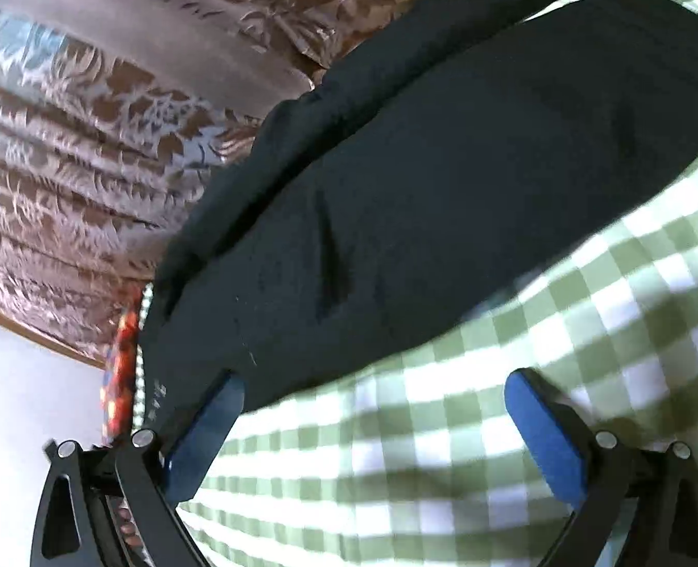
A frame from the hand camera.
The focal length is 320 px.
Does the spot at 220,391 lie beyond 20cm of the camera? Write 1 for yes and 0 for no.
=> 0
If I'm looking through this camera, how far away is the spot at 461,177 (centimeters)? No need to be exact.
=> 14cm
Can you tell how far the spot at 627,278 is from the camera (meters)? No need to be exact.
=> 0.08m
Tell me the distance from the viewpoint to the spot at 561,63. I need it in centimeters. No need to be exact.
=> 11cm
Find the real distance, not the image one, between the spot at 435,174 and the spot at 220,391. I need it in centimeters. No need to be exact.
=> 14cm
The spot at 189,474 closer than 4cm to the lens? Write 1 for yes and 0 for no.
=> 0
